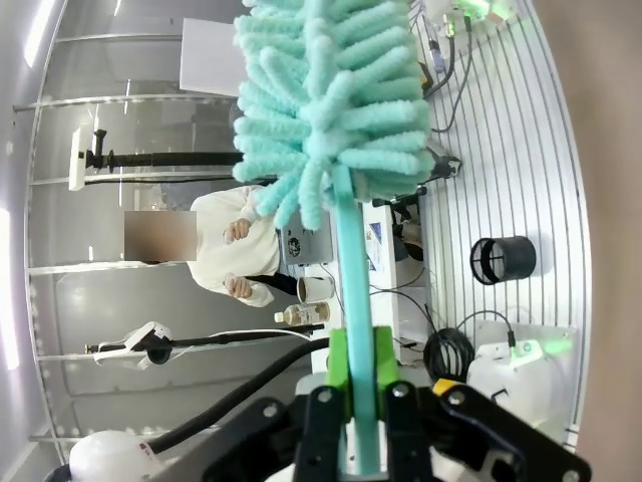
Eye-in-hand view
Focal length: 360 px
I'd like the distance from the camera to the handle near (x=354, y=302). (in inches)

The handle near (x=354, y=302) sits about 4.9 inches away.

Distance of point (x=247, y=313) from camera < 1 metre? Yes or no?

No

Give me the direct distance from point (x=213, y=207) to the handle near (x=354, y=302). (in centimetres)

My estimate is 151.5 centimetres.

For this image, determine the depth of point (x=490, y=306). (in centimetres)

Its depth is about 67.3 centimetres.

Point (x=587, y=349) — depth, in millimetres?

Estimated at 452 millimetres.

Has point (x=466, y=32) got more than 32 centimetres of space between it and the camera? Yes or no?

Yes

